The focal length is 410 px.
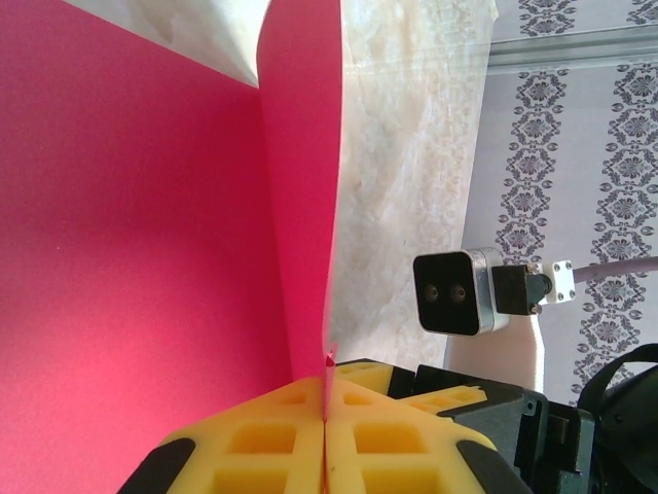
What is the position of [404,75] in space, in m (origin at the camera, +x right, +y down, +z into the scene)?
(0.061, -0.131, 0.301)

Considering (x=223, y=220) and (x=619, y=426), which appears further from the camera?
(x=619, y=426)

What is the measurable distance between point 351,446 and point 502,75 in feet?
2.393

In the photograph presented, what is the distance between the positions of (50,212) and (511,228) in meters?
0.656

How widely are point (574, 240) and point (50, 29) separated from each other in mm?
675

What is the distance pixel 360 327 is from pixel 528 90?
0.554 m

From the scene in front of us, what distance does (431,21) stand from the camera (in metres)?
0.338

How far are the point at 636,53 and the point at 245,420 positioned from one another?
74.4 cm

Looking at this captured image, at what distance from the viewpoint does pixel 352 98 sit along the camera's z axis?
9.11 inches

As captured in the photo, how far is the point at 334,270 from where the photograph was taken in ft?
0.791

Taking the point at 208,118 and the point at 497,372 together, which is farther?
the point at 497,372

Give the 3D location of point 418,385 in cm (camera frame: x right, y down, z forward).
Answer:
(4.5, 6.3, 18.9)

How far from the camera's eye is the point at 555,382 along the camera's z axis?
1.982 feet

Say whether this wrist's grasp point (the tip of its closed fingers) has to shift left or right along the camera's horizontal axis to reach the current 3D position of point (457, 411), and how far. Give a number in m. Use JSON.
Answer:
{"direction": "right", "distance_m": 0.040}

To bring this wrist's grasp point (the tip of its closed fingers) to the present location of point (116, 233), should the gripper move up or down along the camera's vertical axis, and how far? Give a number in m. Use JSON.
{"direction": "up", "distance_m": 0.039}

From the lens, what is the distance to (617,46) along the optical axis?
57.1 cm

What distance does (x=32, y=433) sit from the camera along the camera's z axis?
0.334 feet

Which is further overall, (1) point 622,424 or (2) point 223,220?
(1) point 622,424

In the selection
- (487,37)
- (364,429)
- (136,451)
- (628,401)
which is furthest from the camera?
(487,37)

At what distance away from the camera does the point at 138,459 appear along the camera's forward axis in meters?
0.130

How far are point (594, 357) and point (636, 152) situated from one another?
30.0 cm

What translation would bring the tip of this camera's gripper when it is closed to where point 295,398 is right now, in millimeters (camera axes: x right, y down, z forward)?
(-6, -5, -14)

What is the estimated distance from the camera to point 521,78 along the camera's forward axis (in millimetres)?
641

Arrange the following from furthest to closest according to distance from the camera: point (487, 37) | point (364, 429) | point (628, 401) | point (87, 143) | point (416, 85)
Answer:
point (487, 37), point (416, 85), point (628, 401), point (87, 143), point (364, 429)

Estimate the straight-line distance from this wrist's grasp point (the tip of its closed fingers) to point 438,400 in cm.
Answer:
5.8

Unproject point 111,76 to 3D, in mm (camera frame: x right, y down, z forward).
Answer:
(-57, -47, 108)

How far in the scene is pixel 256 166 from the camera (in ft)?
0.527
